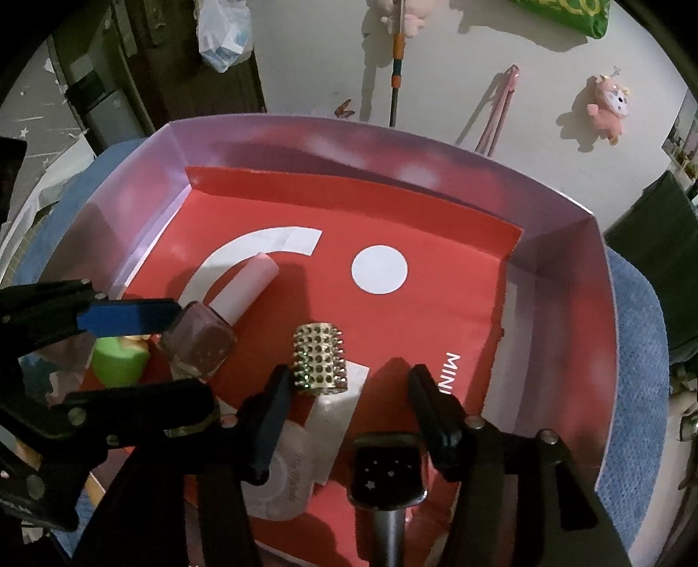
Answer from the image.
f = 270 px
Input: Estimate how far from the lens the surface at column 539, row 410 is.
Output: The surface at column 539, row 410 sits about 0.099 m away.
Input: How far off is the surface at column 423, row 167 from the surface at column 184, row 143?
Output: About 0.194 m, straight-line.
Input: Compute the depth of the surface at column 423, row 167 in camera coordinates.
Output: About 0.128 m.
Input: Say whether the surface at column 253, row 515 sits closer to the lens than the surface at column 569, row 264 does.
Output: Yes
